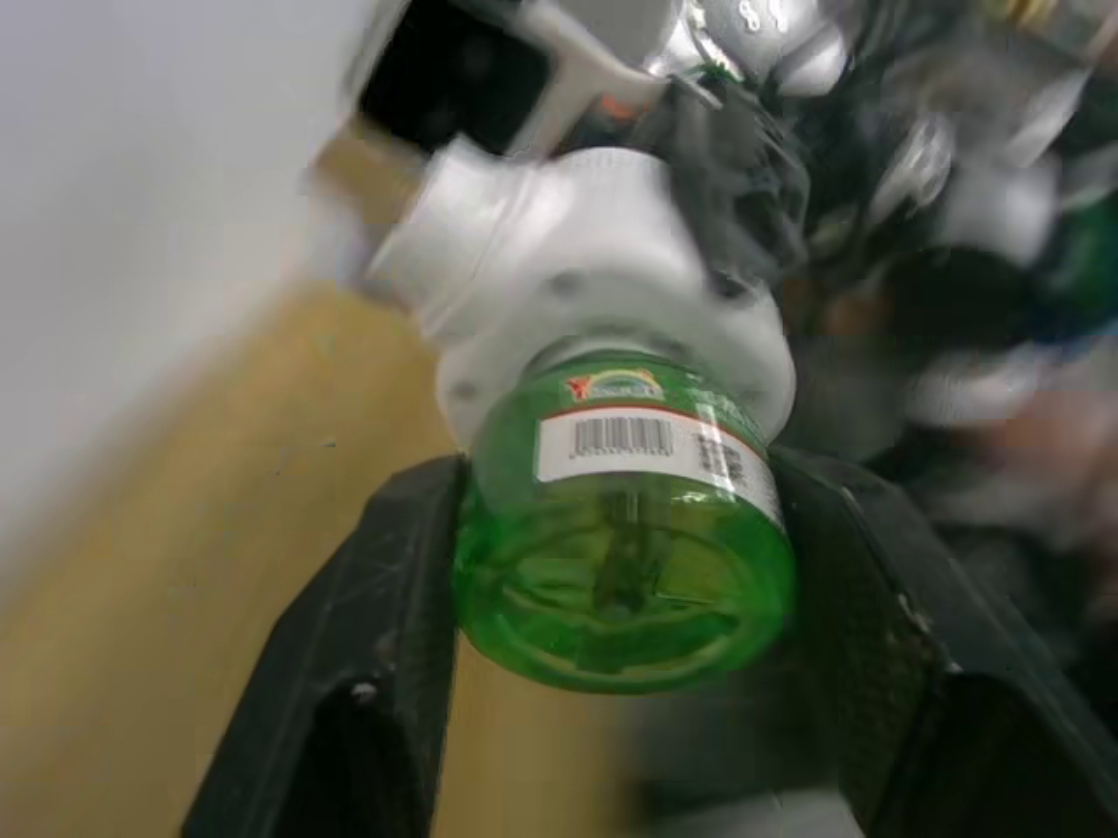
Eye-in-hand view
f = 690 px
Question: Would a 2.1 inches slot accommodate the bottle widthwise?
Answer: yes

